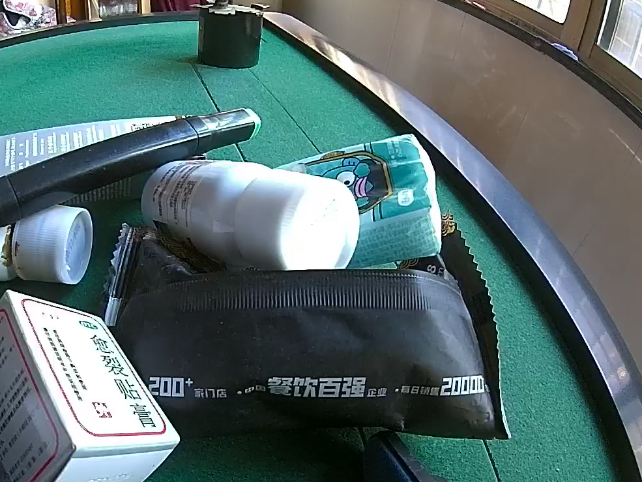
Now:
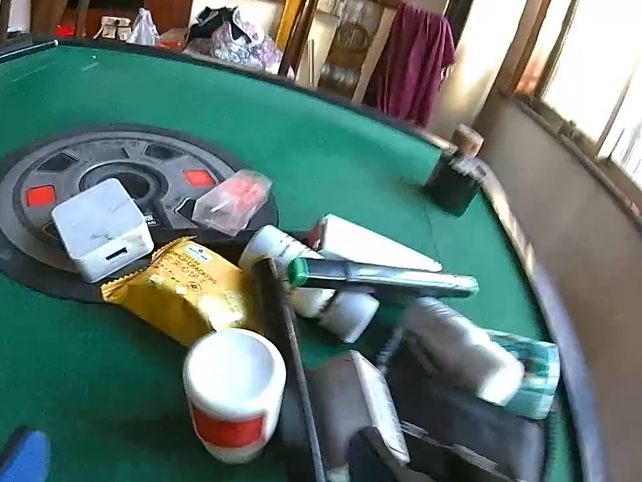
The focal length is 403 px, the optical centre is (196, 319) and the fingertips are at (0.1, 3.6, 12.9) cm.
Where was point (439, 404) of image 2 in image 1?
[214, 320]
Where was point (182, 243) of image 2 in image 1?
out of view
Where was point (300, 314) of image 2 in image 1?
out of view
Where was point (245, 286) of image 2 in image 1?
out of view
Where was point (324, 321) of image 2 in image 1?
[22, 273]
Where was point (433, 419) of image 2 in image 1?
[204, 353]
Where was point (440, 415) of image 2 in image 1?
[219, 338]
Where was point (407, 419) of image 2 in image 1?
[153, 372]
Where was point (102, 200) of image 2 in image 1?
out of view
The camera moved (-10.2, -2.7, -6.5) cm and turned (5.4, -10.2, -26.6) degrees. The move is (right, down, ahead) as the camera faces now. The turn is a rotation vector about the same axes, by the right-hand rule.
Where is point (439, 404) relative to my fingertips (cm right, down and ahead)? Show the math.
Same point in image 1: (214, 320)
Lens distortion: too large to triangulate
Depth ~ 16.8 cm
Right of the camera ~ 11.9 cm
Down from the camera ~ 4.2 cm
Offset = (right, down, depth) - fingertips = (11.9, 4.2, 16.8) - (0.1, 3.6, 12.9) = (11.8, 0.6, 3.9) cm
Between the fingers? no
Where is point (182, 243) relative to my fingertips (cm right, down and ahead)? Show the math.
Same point in image 1: out of view, so can't triangulate
Depth ~ 21.7 cm
Right of the camera = (x - centre x) * depth / focal length = (182 - 196) * 21.7 / 403 = -0.8 cm
Down from the camera = (y - centre y) * depth / focal length = (243 - 319) * 21.7 / 403 = -4.1 cm
Offset = (right, down, depth) - fingertips = (-0.8, -4.1, 21.7) - (0.1, 3.6, 12.9) = (-0.9, -7.7, 8.8) cm
Between the fingers? no
